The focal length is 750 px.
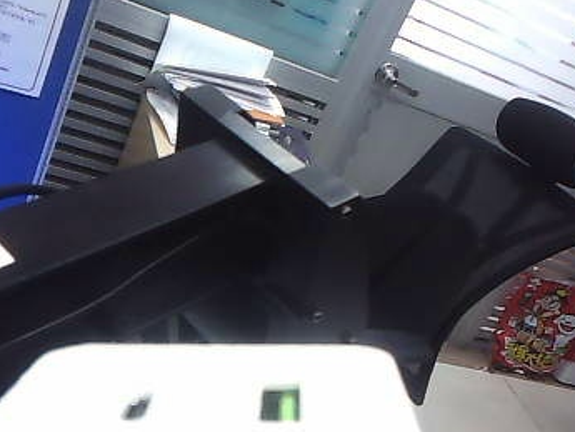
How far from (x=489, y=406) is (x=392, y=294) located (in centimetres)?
114.6

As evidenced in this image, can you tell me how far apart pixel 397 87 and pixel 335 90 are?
0.18 metres

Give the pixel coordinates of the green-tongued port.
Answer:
(279, 402)

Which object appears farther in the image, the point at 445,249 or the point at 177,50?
the point at 177,50

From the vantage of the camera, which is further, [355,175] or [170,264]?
[355,175]

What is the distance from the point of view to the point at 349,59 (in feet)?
6.61

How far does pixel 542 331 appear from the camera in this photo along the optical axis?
272.7cm

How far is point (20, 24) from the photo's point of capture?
63.9 cm

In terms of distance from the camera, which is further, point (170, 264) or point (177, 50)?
point (177, 50)

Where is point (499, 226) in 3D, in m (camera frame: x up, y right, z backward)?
(-0.020, 0.429, -1.532)

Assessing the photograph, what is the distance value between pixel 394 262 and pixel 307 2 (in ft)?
2.40

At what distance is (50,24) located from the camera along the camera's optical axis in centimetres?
64.7

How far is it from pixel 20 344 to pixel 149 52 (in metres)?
1.67

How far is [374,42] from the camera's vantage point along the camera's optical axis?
6.589ft

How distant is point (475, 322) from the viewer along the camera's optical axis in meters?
2.68

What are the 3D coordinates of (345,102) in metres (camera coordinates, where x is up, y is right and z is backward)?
(0.310, 0.160, -2.075)

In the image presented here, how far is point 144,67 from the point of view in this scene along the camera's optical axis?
6.041ft

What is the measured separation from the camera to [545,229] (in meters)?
1.47
